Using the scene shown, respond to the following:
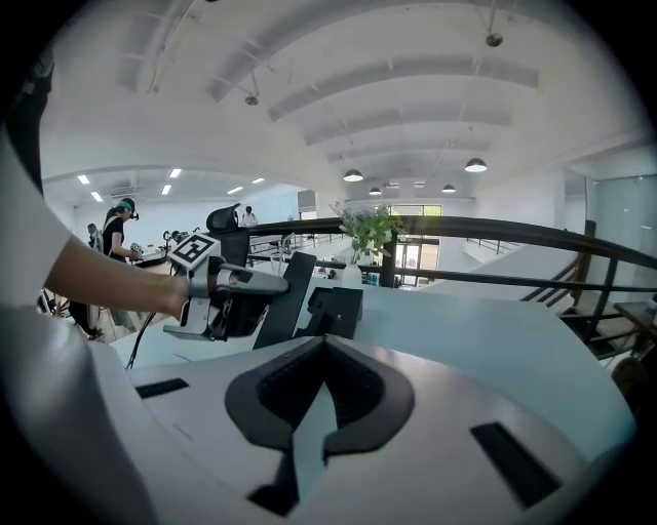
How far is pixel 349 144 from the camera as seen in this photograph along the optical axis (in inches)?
171.64

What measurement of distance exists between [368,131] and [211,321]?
5.311 meters

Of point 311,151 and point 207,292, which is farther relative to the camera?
point 311,151

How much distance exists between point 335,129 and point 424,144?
9.211ft

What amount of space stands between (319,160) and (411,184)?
3912 mm

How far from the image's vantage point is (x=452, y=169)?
179.96 inches

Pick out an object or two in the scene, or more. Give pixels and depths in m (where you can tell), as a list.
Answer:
- handset (283, 298): 0.234 m
- person (119, 231)

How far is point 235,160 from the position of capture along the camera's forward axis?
287.2 centimetres

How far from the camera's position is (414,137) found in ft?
11.583

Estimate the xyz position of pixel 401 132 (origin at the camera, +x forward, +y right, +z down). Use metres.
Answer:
(3.431, 2.127, -3.654)

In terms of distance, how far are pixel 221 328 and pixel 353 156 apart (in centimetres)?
623.5

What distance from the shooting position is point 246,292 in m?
0.209

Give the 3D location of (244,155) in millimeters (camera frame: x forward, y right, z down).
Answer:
(2982, -1947, -2477)

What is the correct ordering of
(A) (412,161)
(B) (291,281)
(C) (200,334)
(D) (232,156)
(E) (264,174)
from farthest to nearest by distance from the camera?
(A) (412,161)
(E) (264,174)
(D) (232,156)
(B) (291,281)
(C) (200,334)

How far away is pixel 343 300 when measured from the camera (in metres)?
0.322

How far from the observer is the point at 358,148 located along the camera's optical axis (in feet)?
14.902

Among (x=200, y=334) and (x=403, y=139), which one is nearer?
(x=200, y=334)

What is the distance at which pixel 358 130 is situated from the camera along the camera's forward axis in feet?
11.492
